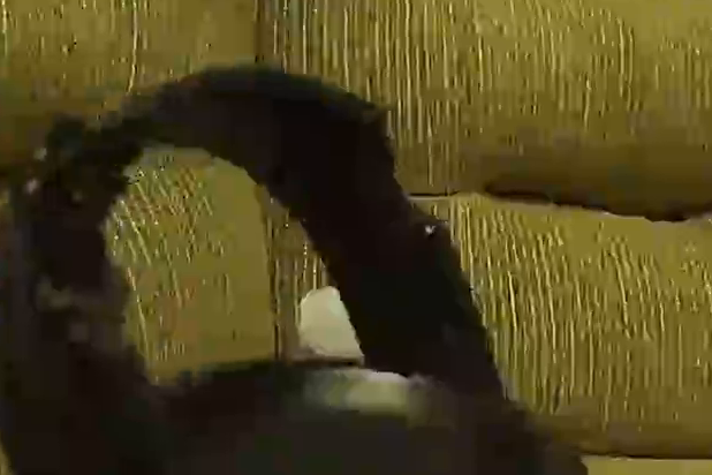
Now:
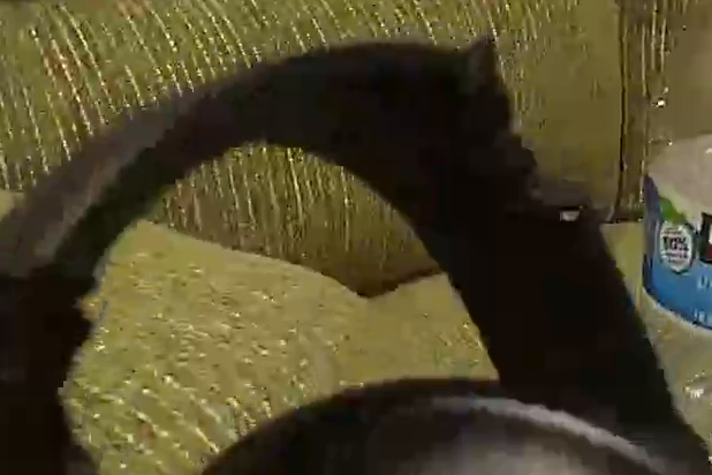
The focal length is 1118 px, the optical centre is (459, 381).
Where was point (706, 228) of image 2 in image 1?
out of view
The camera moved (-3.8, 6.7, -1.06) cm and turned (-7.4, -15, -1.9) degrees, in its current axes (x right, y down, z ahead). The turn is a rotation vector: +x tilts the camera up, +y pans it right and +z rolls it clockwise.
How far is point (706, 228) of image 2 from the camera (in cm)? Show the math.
In image 1: out of view, so can't triangulate
Depth ~ 26.2 cm
